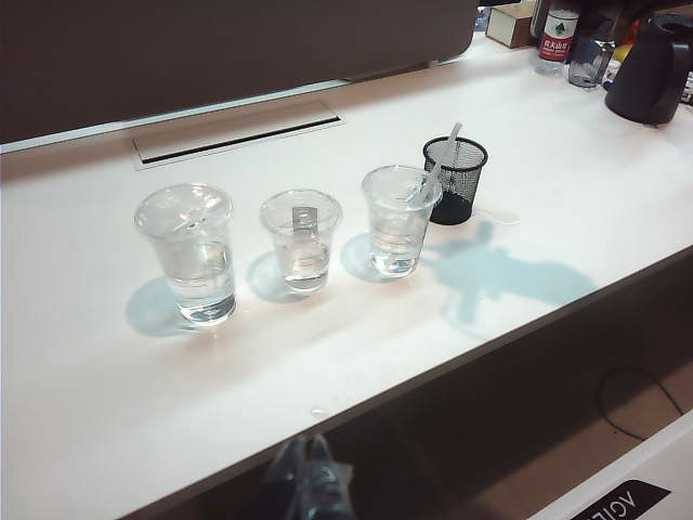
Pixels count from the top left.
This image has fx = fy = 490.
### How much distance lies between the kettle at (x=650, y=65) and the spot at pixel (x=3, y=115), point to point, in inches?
45.3 inches

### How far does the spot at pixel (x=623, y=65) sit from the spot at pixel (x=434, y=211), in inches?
23.4 inches

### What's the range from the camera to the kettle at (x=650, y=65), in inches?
36.9 inches

